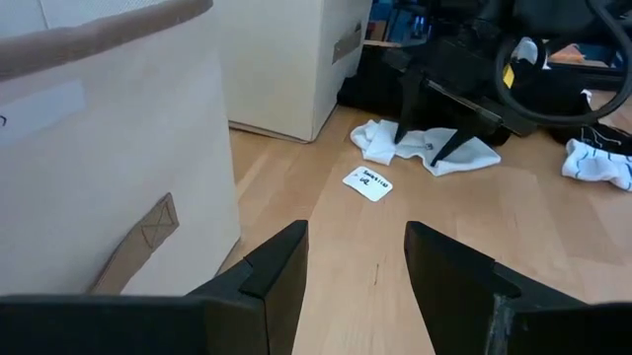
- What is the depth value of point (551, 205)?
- 34.5 centimetres
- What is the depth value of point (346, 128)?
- 46.5 centimetres
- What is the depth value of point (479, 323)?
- 6.2 centimetres
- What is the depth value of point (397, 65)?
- 37.3 centimetres
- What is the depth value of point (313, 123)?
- 41.2 centimetres
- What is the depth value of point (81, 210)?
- 12.5 centimetres
